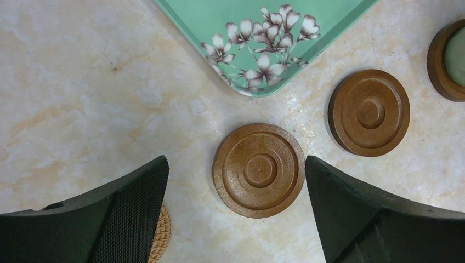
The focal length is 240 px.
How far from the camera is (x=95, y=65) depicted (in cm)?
24.6

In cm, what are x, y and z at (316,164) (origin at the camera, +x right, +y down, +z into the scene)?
(4.4, 1.8, 12.9)

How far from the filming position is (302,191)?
292 millimetres

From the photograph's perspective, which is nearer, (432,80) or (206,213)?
(206,213)

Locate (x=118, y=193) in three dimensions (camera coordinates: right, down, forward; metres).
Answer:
(-0.043, 0.023, 0.087)

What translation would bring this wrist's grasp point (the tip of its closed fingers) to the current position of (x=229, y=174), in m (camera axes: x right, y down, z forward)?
(-0.008, 0.029, 0.115)

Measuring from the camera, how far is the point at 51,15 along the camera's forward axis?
0.238 metres

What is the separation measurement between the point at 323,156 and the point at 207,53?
0.186 meters

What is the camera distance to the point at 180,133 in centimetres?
26.4

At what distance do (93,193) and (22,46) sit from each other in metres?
0.243

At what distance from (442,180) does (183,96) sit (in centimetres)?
36.8

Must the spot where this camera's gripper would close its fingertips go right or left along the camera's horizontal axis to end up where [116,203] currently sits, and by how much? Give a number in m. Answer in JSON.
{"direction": "left", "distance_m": 0.043}

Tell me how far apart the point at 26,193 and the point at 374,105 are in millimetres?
407

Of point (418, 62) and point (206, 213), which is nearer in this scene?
point (206, 213)

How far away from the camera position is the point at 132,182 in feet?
0.323

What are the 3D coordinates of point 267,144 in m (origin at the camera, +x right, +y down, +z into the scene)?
(0.036, 0.014, 0.273)

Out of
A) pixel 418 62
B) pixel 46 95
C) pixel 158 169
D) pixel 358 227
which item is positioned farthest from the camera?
pixel 418 62

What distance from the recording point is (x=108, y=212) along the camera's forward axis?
0.260 ft

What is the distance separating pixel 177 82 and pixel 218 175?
112 mm

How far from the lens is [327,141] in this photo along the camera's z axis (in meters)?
0.295

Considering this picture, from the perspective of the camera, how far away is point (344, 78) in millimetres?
296

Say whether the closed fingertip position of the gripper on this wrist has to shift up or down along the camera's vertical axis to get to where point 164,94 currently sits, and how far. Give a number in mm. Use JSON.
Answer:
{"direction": "up", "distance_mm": 61}

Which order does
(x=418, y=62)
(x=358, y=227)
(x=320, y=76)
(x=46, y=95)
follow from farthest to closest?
(x=418, y=62) > (x=320, y=76) > (x=46, y=95) > (x=358, y=227)

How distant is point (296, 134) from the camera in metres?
0.288

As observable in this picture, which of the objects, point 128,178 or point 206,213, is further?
point 206,213

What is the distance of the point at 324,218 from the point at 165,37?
0.773 ft

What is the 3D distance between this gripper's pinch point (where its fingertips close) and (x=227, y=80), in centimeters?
12.7
